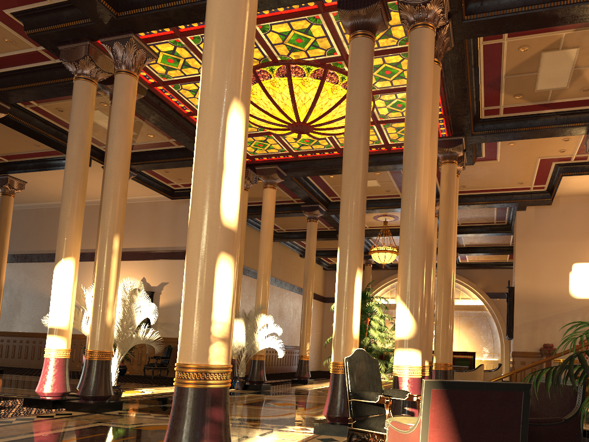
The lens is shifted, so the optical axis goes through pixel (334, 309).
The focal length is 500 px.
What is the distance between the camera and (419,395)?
16.0 feet

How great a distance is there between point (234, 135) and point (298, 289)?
22.4m

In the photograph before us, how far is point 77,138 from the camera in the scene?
8.15 meters

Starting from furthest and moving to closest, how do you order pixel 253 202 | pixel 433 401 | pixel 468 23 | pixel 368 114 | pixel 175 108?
pixel 253 202 > pixel 175 108 > pixel 468 23 > pixel 368 114 > pixel 433 401

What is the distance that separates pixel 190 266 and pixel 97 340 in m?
5.16

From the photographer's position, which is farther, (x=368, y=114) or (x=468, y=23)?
(x=468, y=23)

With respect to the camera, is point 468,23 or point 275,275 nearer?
point 468,23

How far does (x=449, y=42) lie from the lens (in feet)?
24.8

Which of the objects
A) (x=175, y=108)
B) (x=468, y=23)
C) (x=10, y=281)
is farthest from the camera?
(x=10, y=281)

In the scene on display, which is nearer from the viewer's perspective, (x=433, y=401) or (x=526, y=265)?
(x=433, y=401)

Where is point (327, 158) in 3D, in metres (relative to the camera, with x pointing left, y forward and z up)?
(0.22, 13.22, 4.01)

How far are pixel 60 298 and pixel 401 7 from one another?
6568 millimetres

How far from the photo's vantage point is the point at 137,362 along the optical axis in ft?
56.7

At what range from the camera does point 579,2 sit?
268 inches

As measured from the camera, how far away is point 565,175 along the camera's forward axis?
43.0 feet

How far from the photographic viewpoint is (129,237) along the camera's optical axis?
58.8 ft

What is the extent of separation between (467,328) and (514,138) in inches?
676

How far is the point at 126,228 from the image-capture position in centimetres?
1798

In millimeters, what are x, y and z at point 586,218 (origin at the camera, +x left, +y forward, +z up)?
(-7892, 15672, 2874)

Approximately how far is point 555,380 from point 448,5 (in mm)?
6200

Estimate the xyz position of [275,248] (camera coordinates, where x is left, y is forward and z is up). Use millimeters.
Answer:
(2696, 22872, 2826)

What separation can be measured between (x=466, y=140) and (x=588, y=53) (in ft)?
10.3

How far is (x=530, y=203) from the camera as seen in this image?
15.4 meters
